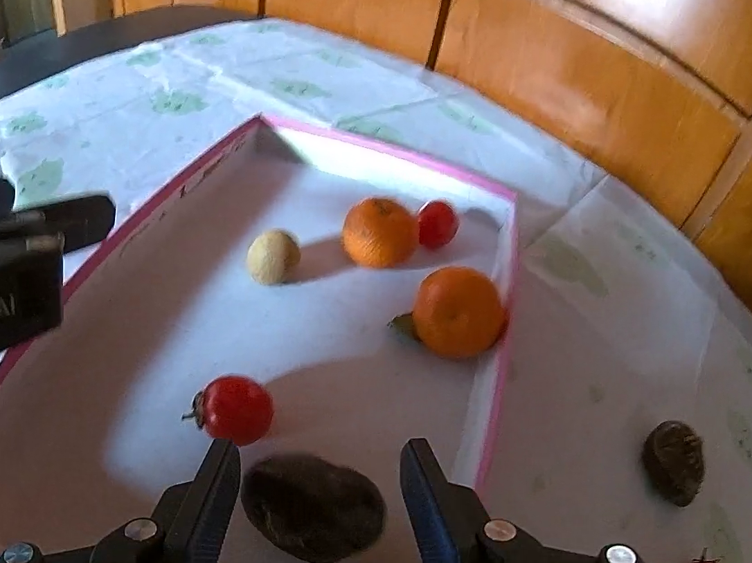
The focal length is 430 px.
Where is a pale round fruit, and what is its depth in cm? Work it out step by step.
Position in the image: (271, 257)
Edges: (256, 282), (287, 232)
Size in pixels = sqrt((287 - 256)^2 + (282 - 232)^2) = 59 px
Actual size: about 2.8 cm
Distance from the camera = focal length * actual size / size in pixels = 430 * 2.8 / 59 = 20.4 cm
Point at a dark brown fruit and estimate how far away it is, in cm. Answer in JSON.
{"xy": [311, 517], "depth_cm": 12.2}
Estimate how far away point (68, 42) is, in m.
0.51
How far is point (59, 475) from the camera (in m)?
0.14
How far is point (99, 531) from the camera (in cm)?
13.6
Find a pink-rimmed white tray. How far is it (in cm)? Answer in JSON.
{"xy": [494, 406], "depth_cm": 15.2}
